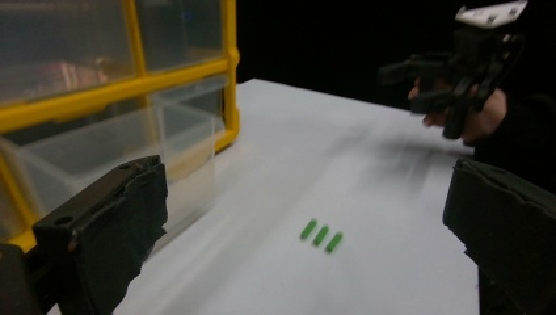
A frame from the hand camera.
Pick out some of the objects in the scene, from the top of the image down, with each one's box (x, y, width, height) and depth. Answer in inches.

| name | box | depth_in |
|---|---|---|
| yellow drawer cabinet | [0, 0, 240, 251] | 8.5 |
| green stick | [313, 226, 16, 21] | 10.6 |
| green stick | [325, 232, 17, 21] | 10.5 |

